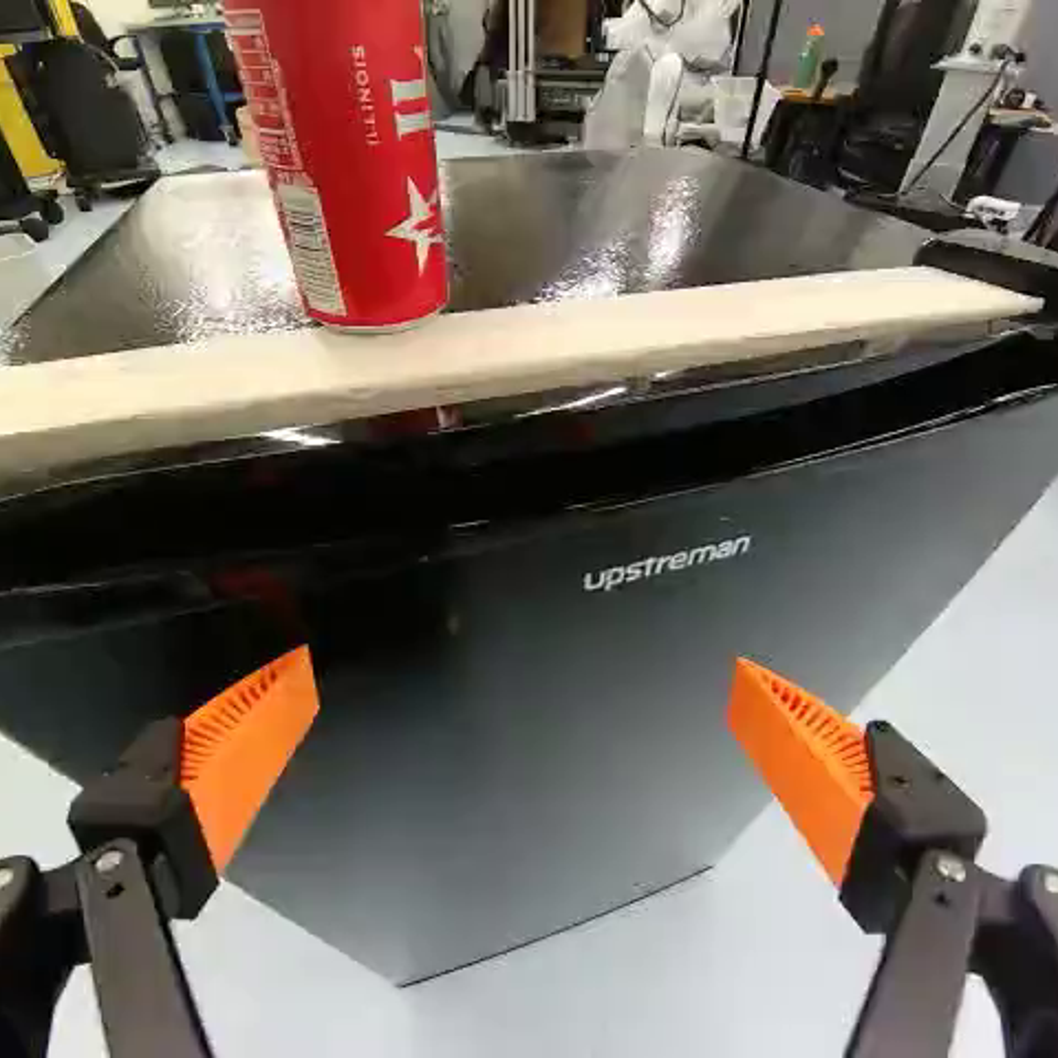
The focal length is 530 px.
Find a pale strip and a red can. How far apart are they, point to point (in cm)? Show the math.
Pale strip: at (5, 419), depth ≈ 16.0 cm
Red can: at (333, 71), depth ≈ 14.5 cm
Difference in the image plane ≈ 14.2 cm
Depth difference = 16.0 − 14.5 = 1.5 cm
Total distance = √(difference in the image plane² + depth difference²) = √(14.2² + 1.5²) = 14.3 cm
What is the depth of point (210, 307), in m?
0.225
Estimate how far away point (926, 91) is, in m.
1.743
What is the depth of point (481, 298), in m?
0.226
